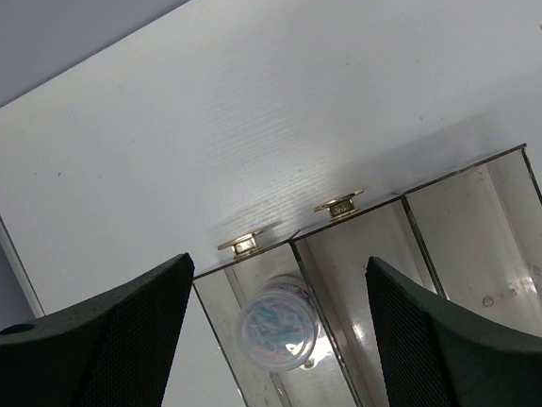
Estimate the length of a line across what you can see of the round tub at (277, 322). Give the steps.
Actual size: about 5.7 cm
Edges: (253, 301), (311, 354)
Apparent size = sqrt((311 - 253)^2 + (354 - 301)^2) = 79 px
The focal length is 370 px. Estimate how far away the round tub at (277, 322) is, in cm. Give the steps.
Distance from the camera = focal length * actual size / apparent size = 370 * 5.7 / 79 = 26.7 cm
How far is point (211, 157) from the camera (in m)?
0.313
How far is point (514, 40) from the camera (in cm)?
27.3
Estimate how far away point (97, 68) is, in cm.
32.0
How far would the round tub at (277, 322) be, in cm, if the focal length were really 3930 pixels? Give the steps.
Distance from the camera = focal length * actual size / apparent size = 3930 * 5.7 / 79 = 283.6 cm
